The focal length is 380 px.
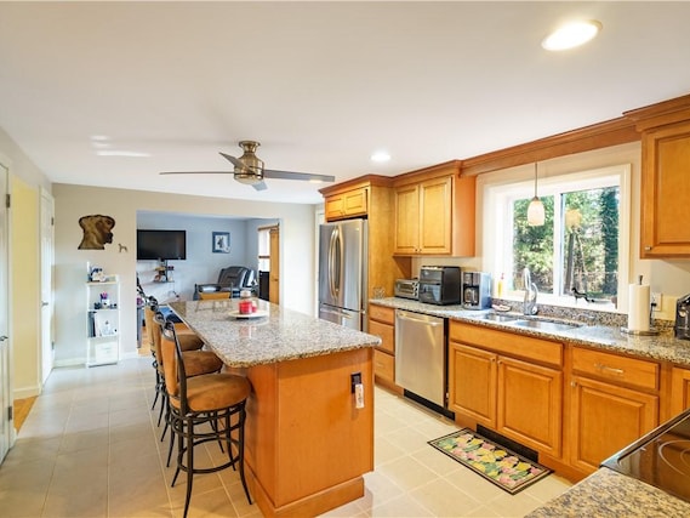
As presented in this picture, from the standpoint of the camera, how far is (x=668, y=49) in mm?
1662

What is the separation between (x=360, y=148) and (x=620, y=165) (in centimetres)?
186

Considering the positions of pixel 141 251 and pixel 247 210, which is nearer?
pixel 247 210

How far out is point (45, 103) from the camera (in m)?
2.16

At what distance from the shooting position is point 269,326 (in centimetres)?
256

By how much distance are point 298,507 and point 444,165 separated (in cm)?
303

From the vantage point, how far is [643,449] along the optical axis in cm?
103

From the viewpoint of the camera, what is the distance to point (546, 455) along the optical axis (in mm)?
2558

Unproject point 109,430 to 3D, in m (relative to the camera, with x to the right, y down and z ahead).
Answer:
(-1.89, 1.37, 2.99)

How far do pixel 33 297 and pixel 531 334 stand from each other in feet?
14.7

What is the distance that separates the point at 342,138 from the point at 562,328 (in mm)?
2081

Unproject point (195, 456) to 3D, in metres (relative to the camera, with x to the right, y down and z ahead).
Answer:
(-1.05, 1.39, 2.65)

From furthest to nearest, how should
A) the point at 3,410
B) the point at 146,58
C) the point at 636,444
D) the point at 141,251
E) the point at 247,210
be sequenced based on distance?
the point at 141,251 → the point at 247,210 → the point at 3,410 → the point at 146,58 → the point at 636,444

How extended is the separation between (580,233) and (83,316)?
551 centimetres

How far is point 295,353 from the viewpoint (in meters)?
1.91

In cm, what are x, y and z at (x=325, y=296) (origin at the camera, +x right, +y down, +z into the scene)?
(-25, 47, 481)

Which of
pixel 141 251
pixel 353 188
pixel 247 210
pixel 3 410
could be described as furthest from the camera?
pixel 141 251

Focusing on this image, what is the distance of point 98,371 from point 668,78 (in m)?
5.67

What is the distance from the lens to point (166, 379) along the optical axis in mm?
2172

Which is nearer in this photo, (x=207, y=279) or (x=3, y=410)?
(x=3, y=410)

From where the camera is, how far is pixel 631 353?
2113 mm

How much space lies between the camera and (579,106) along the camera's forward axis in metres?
2.29

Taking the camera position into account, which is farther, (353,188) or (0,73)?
(353,188)
